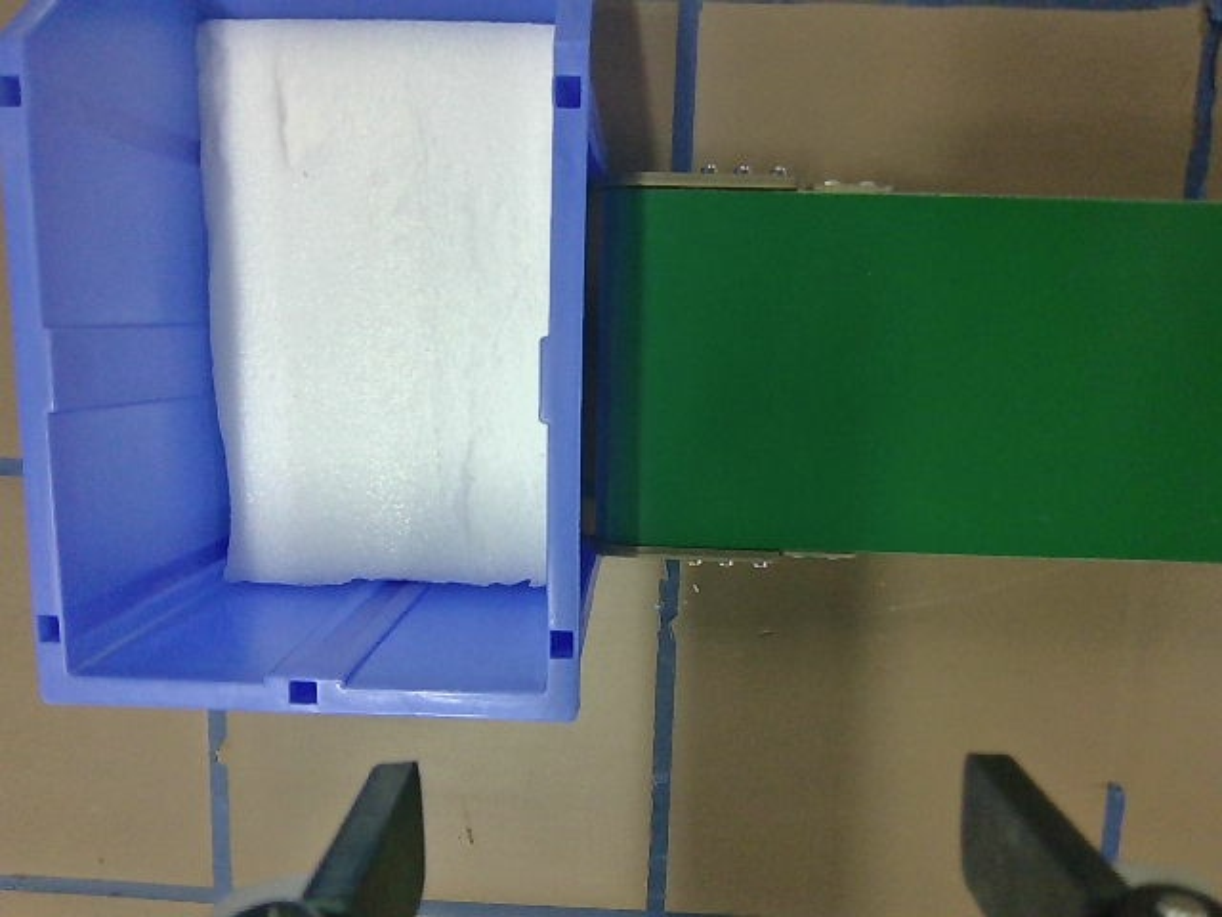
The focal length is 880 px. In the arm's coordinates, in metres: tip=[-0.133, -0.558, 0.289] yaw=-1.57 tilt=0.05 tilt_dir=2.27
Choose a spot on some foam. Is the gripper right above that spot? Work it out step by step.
Foam: at (379, 151)
Going straight down, the gripper lands at: (665, 528)
Offset right in the picture: about -0.127 m
Offset up in the picture: about 0.163 m
Picture right, in the arm's axes = (cos(yaw), sin(yaw)) = (cos(-1.57), sin(-1.57)) = (0.001, -1.000)
Picture up, in the arm's axes = (-sin(yaw), cos(yaw)) = (1.000, 0.001)
Move = offset right * picture right + offset up * picture up = -0.127 * (0.001, -1.000) + 0.163 * (1.000, 0.001) = (0.163, 0.127) m
Target = tip + move = (-0.133, -0.558) + (0.163, 0.127) = (0.030, -0.431) m
Distance to move = sqrt(0.163^2 + 0.127^2) = 0.207 m
Lined up (within 0.02 m)? 0.207 >= 0.02, so no
